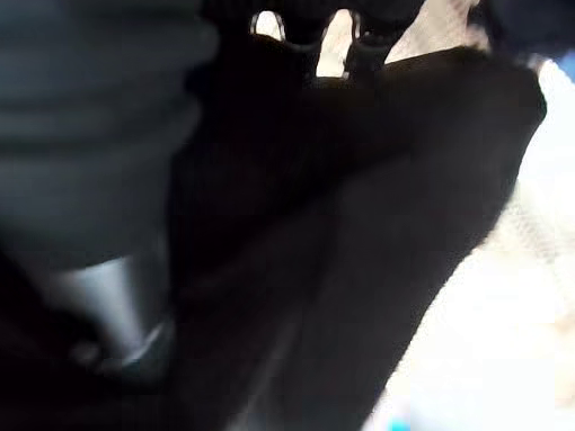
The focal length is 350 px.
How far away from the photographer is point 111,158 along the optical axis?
0.072m

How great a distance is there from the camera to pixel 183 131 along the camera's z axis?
76 mm

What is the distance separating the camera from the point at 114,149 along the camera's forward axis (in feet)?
0.230

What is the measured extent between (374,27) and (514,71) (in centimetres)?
5.0

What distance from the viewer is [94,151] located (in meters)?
0.059

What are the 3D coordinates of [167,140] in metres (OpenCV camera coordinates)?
(-0.028, -0.018, 0.080)

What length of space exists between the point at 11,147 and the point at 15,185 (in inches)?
0.62

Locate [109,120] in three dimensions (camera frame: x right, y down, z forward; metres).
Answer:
(-0.027, -0.015, 0.052)

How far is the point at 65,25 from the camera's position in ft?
0.143

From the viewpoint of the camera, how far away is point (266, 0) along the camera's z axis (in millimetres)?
81

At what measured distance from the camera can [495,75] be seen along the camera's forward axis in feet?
0.383

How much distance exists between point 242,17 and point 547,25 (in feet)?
0.693

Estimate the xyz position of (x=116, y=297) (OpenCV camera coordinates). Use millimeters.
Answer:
(-45, 22, 89)

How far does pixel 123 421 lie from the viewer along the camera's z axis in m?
0.075

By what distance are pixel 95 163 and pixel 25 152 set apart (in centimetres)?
1.8

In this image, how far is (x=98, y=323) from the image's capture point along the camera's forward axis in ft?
0.291

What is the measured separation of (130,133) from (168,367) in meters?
0.070
